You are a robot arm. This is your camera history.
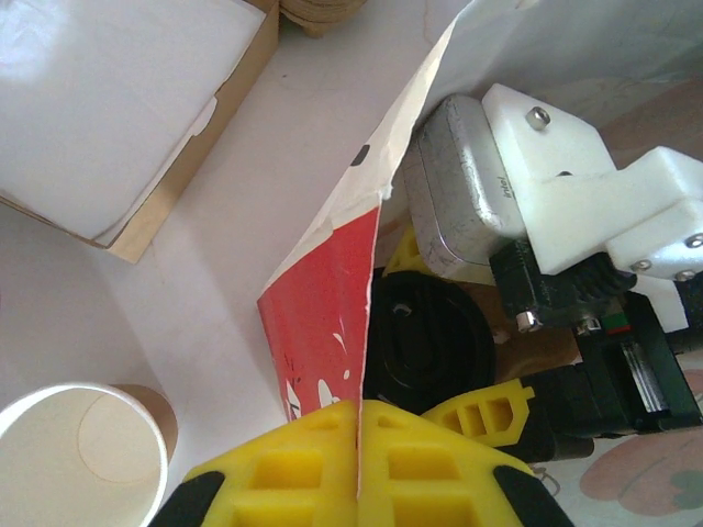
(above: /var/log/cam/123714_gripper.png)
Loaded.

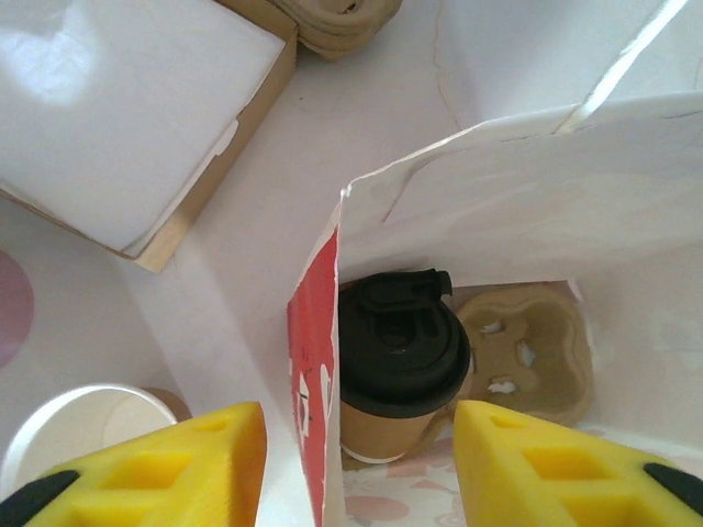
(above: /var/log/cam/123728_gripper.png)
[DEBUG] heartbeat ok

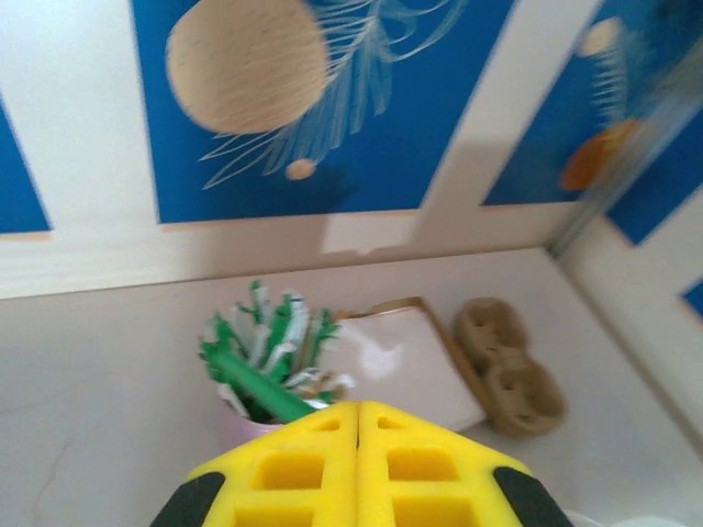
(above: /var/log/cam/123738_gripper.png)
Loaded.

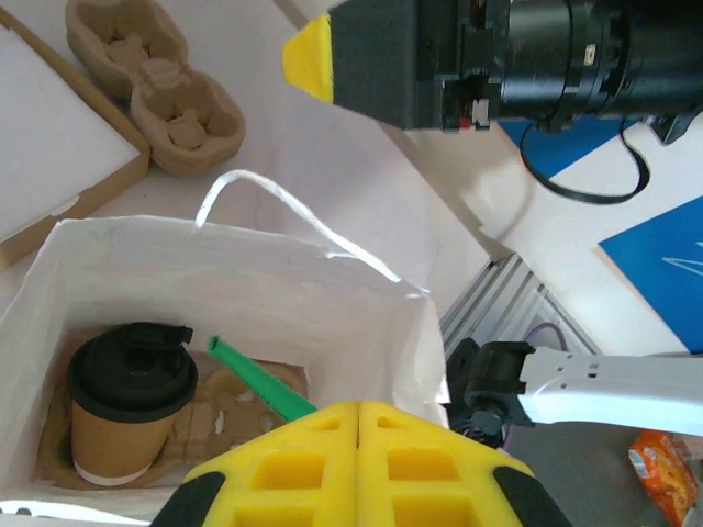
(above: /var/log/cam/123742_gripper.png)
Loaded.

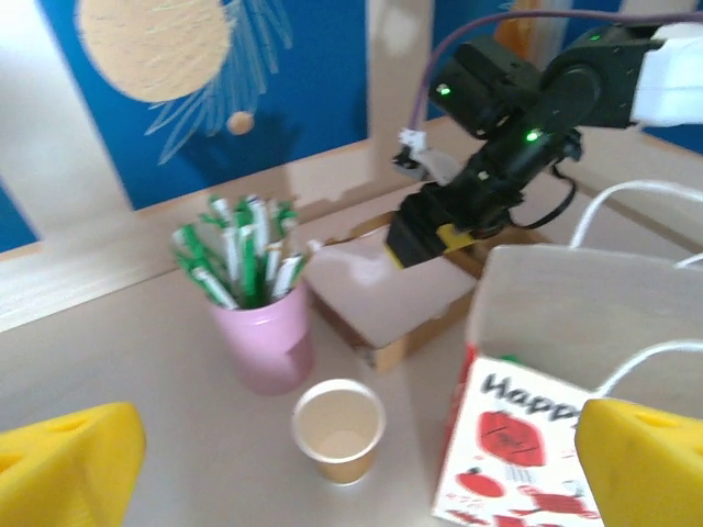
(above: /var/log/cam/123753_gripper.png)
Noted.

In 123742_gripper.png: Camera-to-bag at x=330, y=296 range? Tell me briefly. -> It's 300 mm away.
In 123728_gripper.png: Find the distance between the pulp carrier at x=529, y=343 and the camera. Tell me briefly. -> The depth is 352 mm.
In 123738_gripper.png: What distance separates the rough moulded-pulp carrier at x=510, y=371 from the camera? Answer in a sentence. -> The camera is 632 mm from the rough moulded-pulp carrier at x=510, y=371.
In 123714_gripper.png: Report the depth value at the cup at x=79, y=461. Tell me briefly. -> Roughly 276 mm from the viewpoint.
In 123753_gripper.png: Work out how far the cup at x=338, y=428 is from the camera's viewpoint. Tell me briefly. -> Somewhere near 499 mm.
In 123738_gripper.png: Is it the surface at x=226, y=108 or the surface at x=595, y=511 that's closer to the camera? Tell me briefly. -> Pretty sure it's the surface at x=226, y=108.
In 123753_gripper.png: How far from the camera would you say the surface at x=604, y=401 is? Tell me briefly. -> The camera is 86 mm from the surface at x=604, y=401.
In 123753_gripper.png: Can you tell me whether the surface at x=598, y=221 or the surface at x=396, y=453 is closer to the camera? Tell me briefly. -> Looks like the surface at x=396, y=453.
